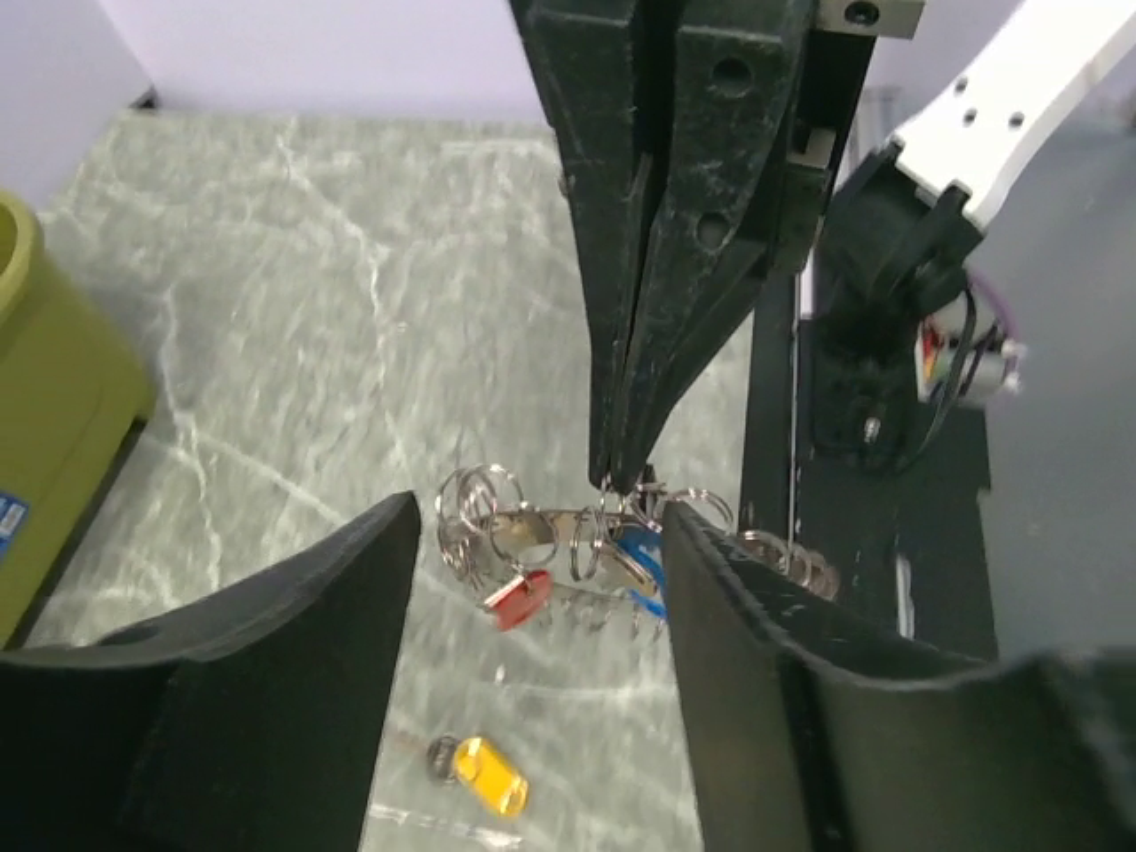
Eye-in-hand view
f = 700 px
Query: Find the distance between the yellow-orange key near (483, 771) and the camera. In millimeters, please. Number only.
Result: 392
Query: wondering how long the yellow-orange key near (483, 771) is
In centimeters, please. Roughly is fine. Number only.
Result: 5
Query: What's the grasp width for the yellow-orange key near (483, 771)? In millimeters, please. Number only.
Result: 23
